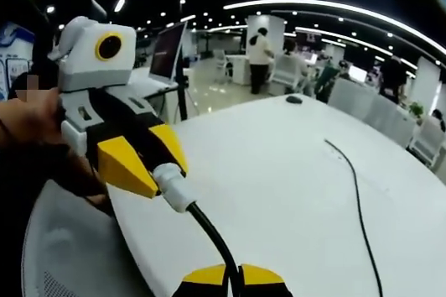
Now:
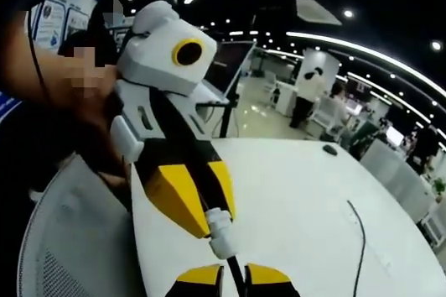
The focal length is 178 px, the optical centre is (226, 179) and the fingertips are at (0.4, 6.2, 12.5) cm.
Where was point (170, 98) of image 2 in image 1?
[109, 91]
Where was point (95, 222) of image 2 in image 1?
[87, 239]
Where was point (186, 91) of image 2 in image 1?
[121, 79]
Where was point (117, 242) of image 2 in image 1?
[111, 250]
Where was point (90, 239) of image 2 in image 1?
[84, 255]
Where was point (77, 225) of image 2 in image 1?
[68, 244]
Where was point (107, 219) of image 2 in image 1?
[97, 233]
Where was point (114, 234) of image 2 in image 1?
[107, 245]
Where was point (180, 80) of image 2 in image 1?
[112, 72]
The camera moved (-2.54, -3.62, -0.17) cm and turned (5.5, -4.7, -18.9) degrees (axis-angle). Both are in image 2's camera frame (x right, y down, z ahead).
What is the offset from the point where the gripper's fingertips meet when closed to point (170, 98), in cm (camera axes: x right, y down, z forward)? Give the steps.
Match in image 1: (109, 91)
Lens distortion: too large to triangulate
Estimated depth ~ 13.5 cm
Right of the camera ~ -4.8 cm
Down from the camera ~ -6.9 cm
From the fingertips = (right, down, depth) - fingertips = (-4.8, -6.9, 13.5) - (0.4, 6.2, 12.5) = (-5.2, -13.1, 1.0) cm
If I closed now, would that point be between the fingertips? no
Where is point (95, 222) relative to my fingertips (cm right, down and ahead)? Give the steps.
Match in image 1: (87, 239)
Lens distortion: too large to triangulate
Estimated depth ~ 23.7 cm
Right of the camera ~ -22.4 cm
Down from the camera ~ 7.5 cm
From the fingertips = (right, down, depth) - fingertips = (-22.4, 7.5, 23.7) - (0.4, 6.2, 12.5) = (-22.8, 1.3, 11.2) cm
If I closed now, would that point be between the fingertips? no
